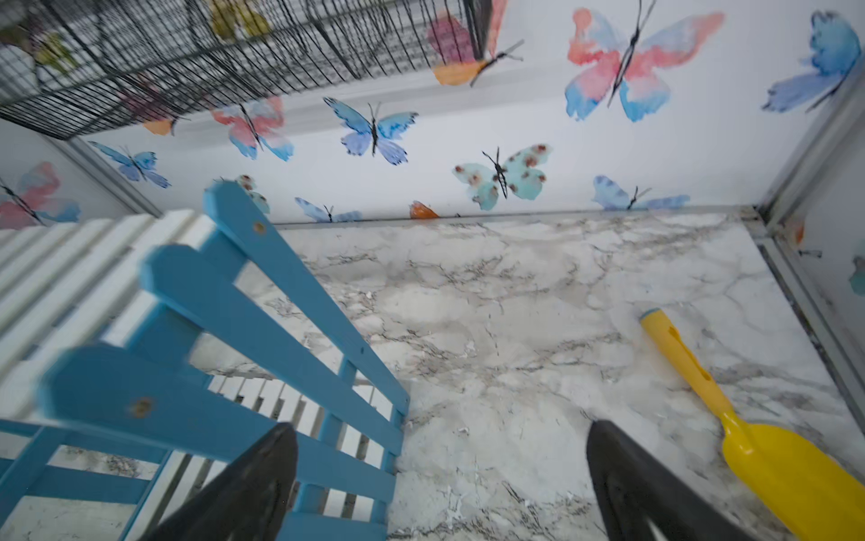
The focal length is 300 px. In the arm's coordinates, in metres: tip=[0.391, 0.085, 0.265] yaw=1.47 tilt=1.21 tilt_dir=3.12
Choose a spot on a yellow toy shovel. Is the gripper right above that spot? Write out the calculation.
Yellow toy shovel: pixel (749, 445)
Where the gripper would land: (490, 524)
Error right in the image ≈ 0.228 m
Error up in the image ≈ 0.048 m
Image right, in the arm's axes = (cos(yaw), sin(yaw)) = (cos(1.47), sin(1.47)) = (0.101, 0.995)
Image up, in the arm's axes = (-sin(yaw), cos(yaw)) = (-0.995, 0.101)
Move = error right × image right + error up × image up = 0.228 × (0.101, 0.995) + 0.048 × (-0.995, 0.101) = (-0.025, 0.232) m
Goal = tip + move = (0.391, 0.085) + (-0.025, 0.232) = (0.366, 0.317) m
Length of the move = √((-0.025)² + 0.232²) = 0.233 m
Lined up (within 0.02 m)? 0.233 ≥ 0.02, so no
